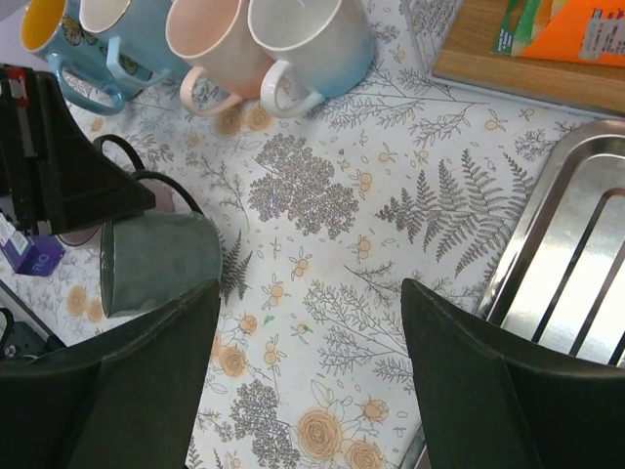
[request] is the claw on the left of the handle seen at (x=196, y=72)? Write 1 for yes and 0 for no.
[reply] 0
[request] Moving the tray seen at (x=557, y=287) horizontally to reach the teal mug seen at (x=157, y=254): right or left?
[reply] Left
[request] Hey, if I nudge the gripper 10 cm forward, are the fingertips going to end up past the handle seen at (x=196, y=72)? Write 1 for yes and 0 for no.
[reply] 0
